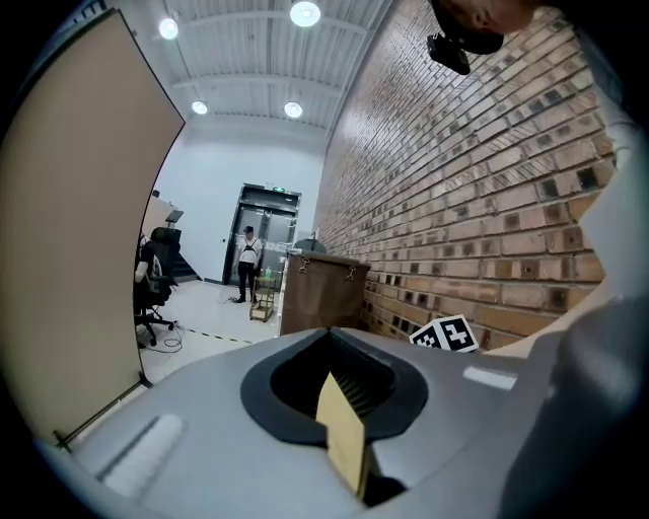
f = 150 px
Of the two, the spot at [322, 160] and the spot at [391, 175], the one nearest the camera is the spot at [391, 175].
From where the picture was taken, the spot at [194, 231] is about 3.70 metres away.
The distance between the lens and the spot at [238, 170] is 4.00 metres.
The spot at [391, 175] and the spot at [238, 170] sit about 4.93 metres from each other.
The depth at the spot at [263, 306] is 2.55 metres.
Comparing the spot at [323, 161] with the spot at [187, 298], the nearer to the camera is the spot at [187, 298].
Going straight from the spot at [263, 306] to the spot at [323, 161] covers 4.67 metres.
A string stretched from the spot at [187, 298] to the spot at [194, 231] would measure 2.53 metres.
